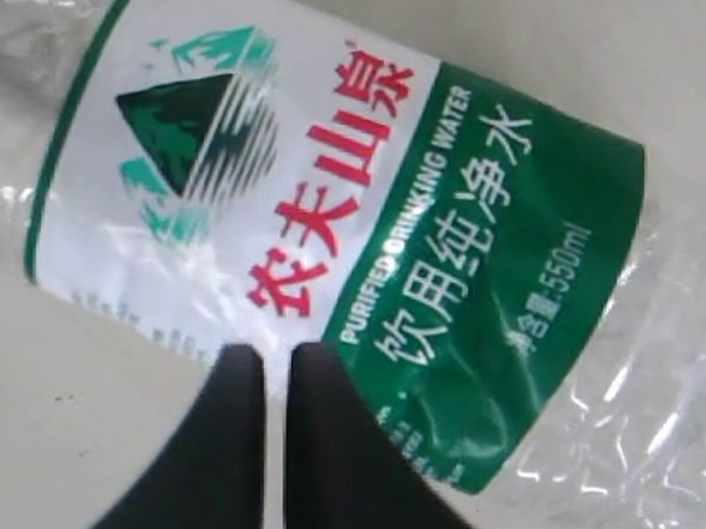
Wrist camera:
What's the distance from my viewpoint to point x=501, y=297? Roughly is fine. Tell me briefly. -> Point x=501, y=297 sits about 138 mm away.
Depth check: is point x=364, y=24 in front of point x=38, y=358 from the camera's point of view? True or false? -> true
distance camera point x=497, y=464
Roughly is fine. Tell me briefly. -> Depth: 147 mm.
